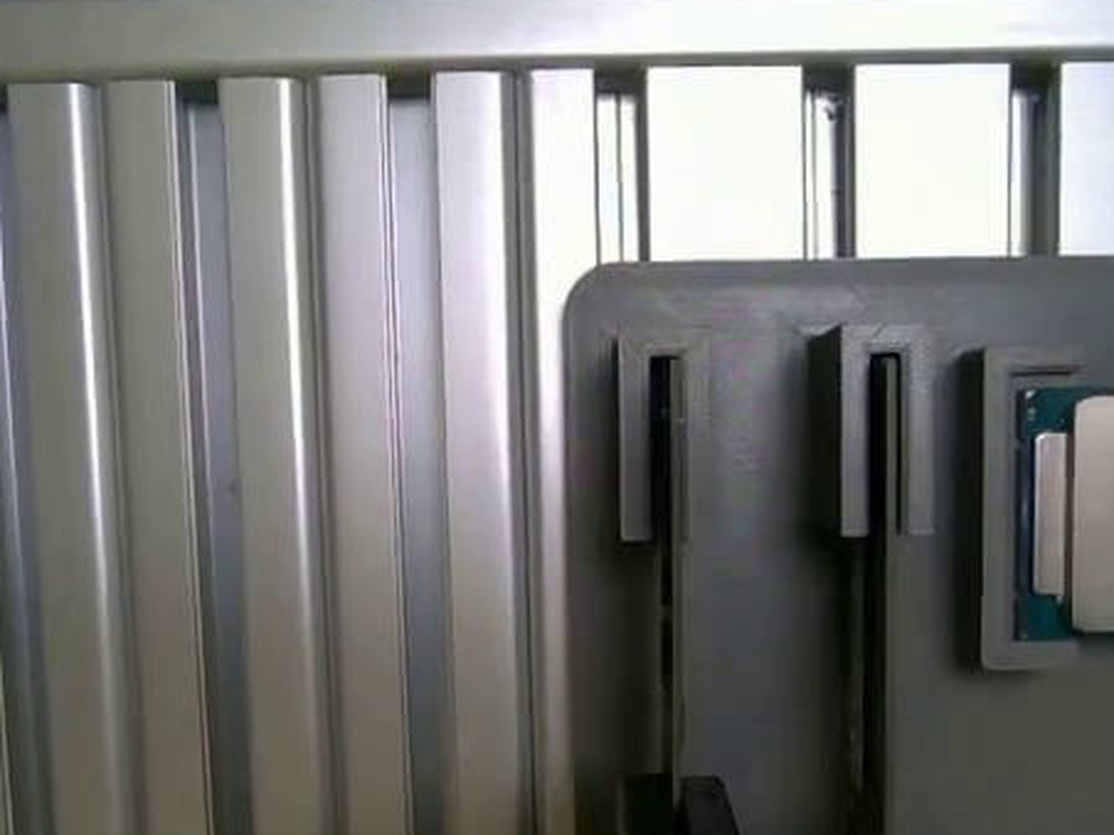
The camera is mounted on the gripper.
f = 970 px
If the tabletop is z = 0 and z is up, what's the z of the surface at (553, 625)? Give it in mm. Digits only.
0
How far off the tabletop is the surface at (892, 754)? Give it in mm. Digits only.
15
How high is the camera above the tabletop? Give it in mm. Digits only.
187
